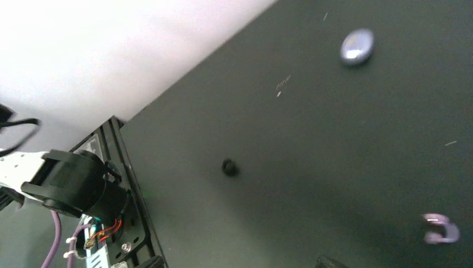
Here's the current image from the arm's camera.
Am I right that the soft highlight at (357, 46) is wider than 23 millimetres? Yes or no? Yes
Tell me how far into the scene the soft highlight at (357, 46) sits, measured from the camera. Close to 0.393 metres.
